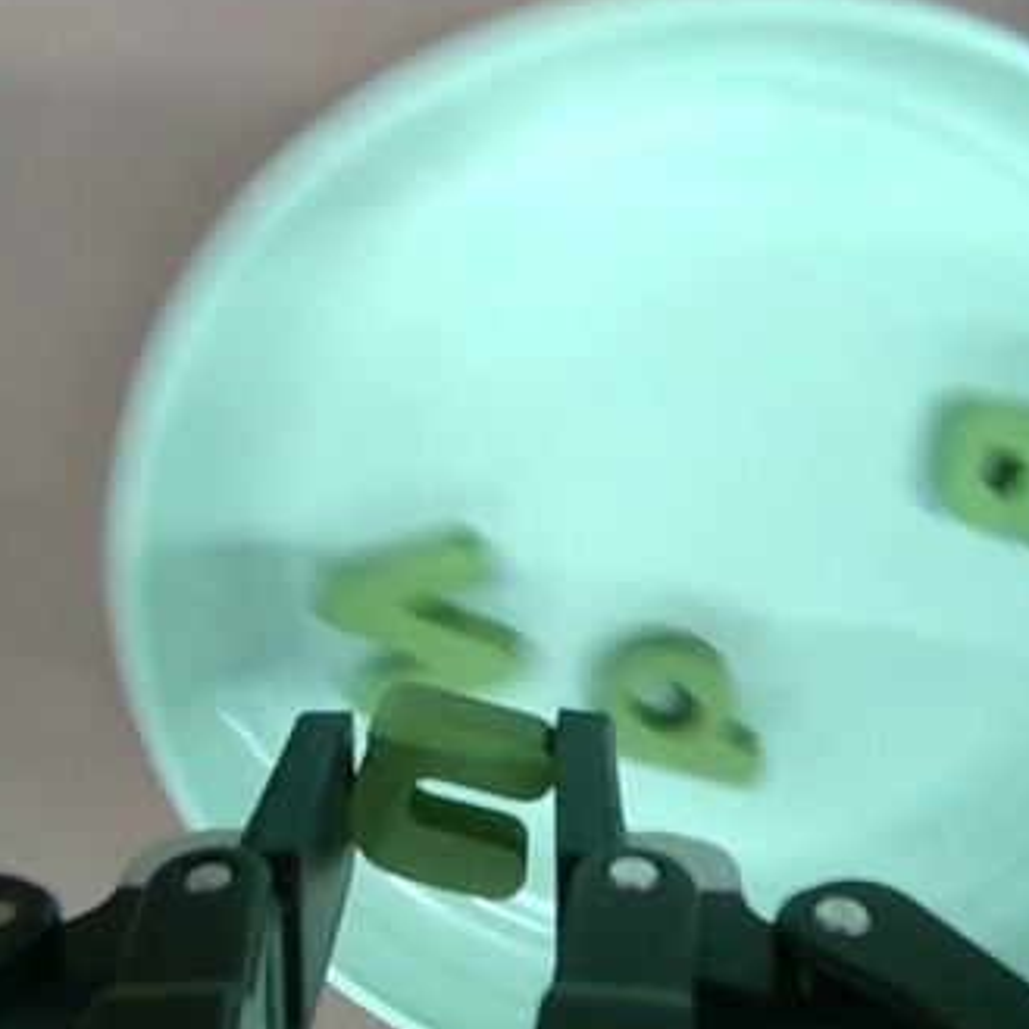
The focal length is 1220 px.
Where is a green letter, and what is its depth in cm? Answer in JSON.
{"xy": [401, 811], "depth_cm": 15.1}
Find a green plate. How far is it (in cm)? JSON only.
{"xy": [767, 233], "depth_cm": 20.0}
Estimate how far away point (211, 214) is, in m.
0.211
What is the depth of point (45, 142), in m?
0.210
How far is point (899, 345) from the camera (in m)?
0.204
